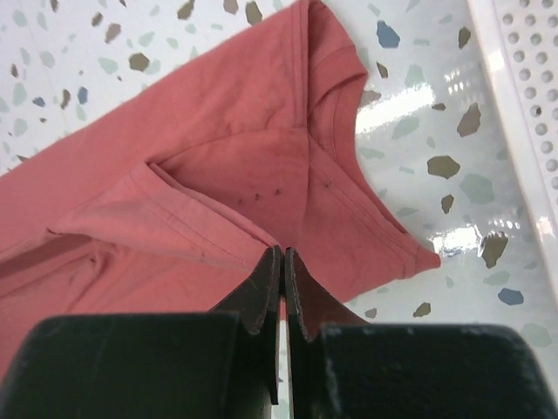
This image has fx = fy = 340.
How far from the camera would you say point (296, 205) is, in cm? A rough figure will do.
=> 26 centimeters
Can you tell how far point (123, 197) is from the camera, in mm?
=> 261 millimeters
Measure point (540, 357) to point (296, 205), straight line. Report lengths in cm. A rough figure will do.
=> 20 centimeters
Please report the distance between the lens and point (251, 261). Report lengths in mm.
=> 193 millimeters
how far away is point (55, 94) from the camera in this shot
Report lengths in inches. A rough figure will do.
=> 13 inches
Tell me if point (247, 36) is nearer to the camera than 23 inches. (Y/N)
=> Y
